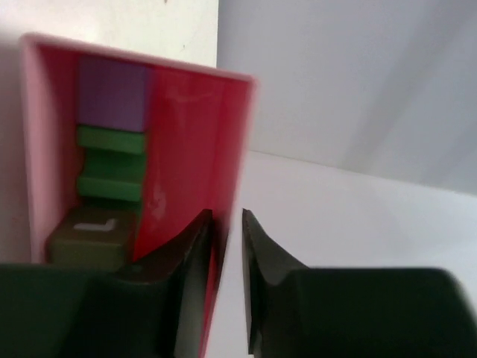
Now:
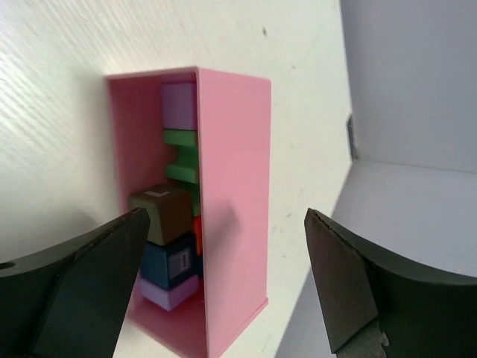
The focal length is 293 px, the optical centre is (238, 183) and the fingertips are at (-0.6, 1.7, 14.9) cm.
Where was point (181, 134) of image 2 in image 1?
[117, 136]
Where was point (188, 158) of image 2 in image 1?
[111, 166]
